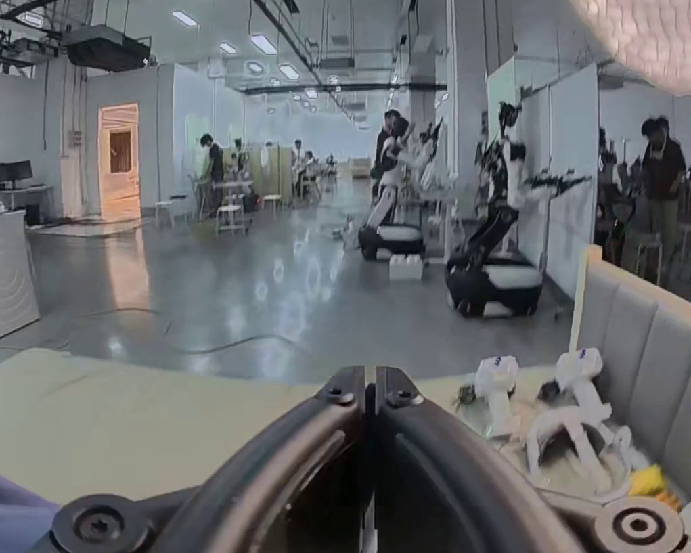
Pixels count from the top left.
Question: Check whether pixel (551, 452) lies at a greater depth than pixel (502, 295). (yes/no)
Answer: No

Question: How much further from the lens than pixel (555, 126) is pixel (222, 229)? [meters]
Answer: 3.02 metres

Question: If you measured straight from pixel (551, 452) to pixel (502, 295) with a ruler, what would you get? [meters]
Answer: 1.95 metres

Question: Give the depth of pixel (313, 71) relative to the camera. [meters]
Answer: 6.79 metres

